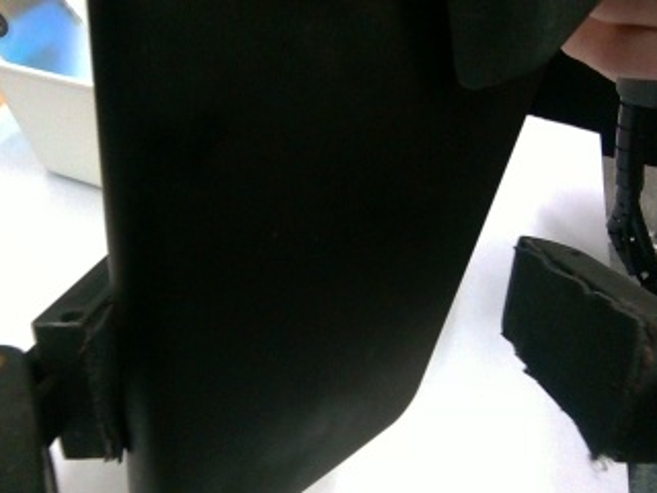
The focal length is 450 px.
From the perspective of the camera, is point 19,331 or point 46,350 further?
point 19,331

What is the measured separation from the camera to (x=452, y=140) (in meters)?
0.079

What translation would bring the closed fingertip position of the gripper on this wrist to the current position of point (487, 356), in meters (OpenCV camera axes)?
(0.090, 0.056, 0.152)

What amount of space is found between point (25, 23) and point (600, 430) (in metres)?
0.351

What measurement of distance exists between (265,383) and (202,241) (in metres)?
0.038

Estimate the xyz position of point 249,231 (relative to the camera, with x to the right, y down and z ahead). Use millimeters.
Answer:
(-11, -2, 64)

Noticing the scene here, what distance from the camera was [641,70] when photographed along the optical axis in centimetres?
13.5

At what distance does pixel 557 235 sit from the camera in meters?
0.335

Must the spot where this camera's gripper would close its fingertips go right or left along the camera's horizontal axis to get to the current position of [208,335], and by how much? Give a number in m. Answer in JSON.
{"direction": "left", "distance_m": 0.022}

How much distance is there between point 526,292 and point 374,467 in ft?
0.531

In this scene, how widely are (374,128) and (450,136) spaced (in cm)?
1.9

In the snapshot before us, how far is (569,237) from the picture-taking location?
33.5 centimetres

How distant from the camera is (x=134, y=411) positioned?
2.60 inches

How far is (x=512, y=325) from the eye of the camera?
0.096 metres

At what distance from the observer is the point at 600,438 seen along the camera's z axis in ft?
0.246

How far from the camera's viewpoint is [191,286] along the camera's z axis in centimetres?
6.3

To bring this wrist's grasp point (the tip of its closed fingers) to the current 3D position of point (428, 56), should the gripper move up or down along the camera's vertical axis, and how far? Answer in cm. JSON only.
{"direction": "up", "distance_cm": 3.4}

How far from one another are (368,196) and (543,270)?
3.8 centimetres

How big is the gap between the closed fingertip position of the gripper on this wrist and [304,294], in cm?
3.5

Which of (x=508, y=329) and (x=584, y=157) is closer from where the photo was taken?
(x=508, y=329)

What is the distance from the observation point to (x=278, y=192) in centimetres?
6.3

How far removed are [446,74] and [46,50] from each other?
0.316 meters

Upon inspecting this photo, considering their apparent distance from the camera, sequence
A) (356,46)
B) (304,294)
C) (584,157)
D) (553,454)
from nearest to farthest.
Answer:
(356,46)
(304,294)
(553,454)
(584,157)

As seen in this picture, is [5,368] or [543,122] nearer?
[5,368]

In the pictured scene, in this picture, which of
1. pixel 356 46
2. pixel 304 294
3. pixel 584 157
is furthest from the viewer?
pixel 584 157

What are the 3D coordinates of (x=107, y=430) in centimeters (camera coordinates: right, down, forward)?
(-3.4, 2.9, 6.7)

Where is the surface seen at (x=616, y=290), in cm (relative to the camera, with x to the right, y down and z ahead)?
(4.8, 0.7, 7.6)
